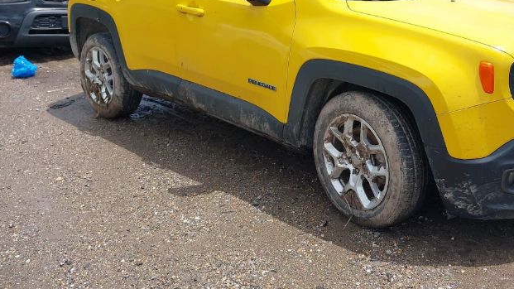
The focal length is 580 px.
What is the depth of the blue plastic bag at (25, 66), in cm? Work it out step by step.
Edge pixels: (11, 67), (37, 67)
True size ≈ 30.9 cm
Apparent size = 37 - 11 = 26 px
Distance from the camera = focal length × true size / apparent size = 580 × 30.9 / 26 = 689.3 cm
